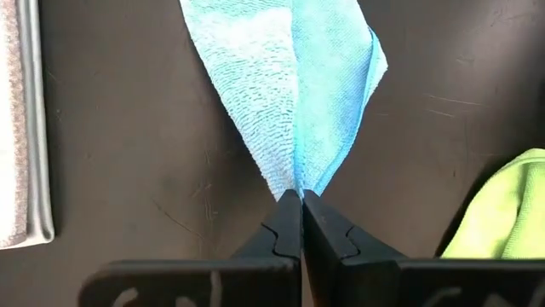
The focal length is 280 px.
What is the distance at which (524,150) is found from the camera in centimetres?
27.3

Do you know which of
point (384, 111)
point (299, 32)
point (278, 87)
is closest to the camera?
point (278, 87)

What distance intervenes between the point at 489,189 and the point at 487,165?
0.087 ft

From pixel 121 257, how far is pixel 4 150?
9.7 cm

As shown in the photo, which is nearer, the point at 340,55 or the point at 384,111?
the point at 340,55

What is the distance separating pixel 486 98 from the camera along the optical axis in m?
0.26

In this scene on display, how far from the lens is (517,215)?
25.2 centimetres

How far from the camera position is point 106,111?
19.4 centimetres

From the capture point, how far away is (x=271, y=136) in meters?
0.13

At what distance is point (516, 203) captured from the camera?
25.2 centimetres

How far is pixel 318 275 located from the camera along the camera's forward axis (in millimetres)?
79

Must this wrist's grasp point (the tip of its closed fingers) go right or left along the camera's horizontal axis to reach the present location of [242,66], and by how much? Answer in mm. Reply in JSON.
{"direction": "left", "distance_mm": 30}

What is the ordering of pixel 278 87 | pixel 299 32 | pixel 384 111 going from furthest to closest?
pixel 384 111 → pixel 299 32 → pixel 278 87

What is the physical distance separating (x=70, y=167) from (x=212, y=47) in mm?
129

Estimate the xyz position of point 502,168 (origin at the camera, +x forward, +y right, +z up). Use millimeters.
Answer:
(256, 214, -11)

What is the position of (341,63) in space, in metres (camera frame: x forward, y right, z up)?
(0.193, 0.047, 0.065)

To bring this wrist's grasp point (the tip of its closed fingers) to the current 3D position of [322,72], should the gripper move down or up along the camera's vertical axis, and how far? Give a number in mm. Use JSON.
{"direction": "up", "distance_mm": 76}

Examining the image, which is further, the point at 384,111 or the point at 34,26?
the point at 384,111

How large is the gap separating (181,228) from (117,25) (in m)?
0.15

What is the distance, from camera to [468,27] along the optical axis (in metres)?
0.26

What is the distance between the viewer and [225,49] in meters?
0.17

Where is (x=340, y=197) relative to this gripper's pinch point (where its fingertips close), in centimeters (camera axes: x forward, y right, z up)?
(12.3, 4.5, -1.5)

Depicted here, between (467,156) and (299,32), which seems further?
(467,156)

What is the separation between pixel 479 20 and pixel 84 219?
378 millimetres

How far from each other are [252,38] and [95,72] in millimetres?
114

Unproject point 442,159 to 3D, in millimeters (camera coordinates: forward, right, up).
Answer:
(253, 155, -2)

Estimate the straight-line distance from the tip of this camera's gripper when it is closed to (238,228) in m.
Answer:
0.12
